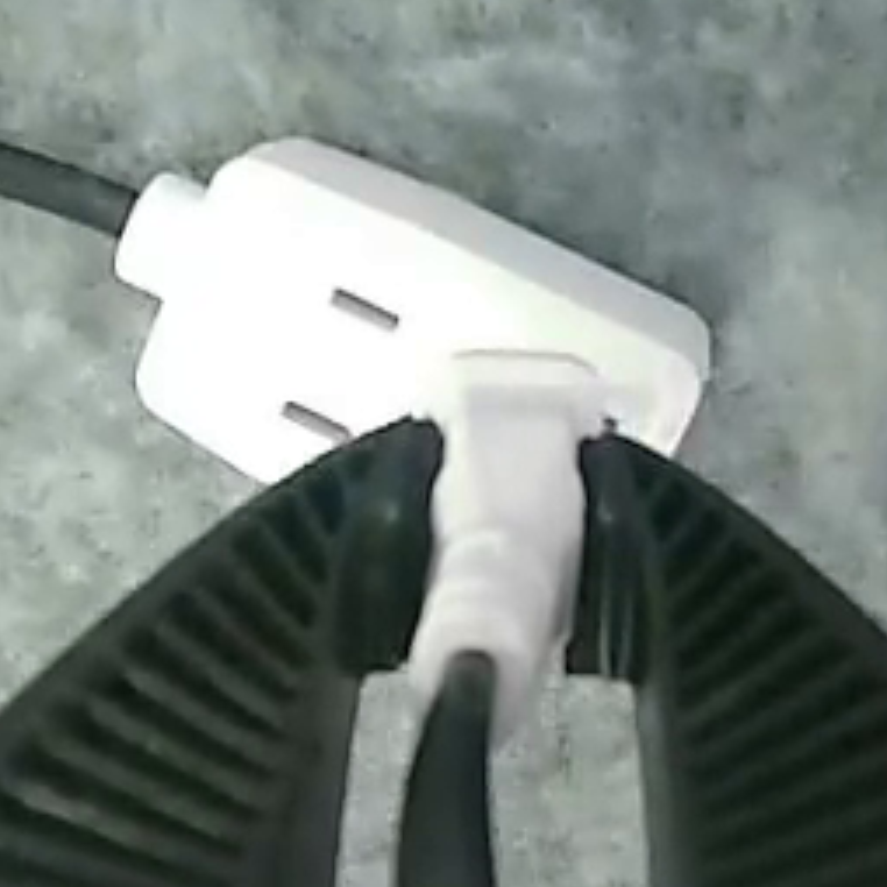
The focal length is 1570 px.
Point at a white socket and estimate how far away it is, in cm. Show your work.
Position in the image: (382, 333)
Opposite edges: (155, 319), (639, 285)
Apparent span = sqrt((639 - 155)^2 + (319 - 285)^2) = 485 px
Actual span ≈ 5.0 cm
Distance = focal length * actual span / apparent span = 1570 * 5.0 / 485 = 16.2 cm
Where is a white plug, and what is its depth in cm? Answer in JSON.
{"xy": [511, 431], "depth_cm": 12.4}
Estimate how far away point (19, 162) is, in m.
0.165
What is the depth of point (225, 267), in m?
0.158
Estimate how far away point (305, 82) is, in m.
0.161
